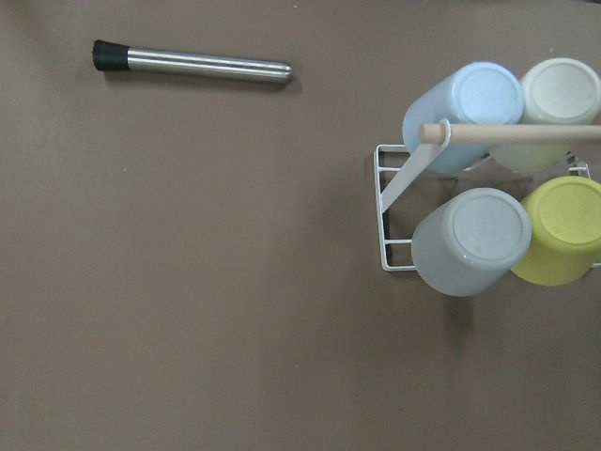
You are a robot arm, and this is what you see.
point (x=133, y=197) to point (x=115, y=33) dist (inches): 7.5
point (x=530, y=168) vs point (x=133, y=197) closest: point (x=530, y=168)
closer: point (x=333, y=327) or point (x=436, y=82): point (x=333, y=327)
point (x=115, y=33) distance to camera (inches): 18.6
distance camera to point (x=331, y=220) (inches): 17.3
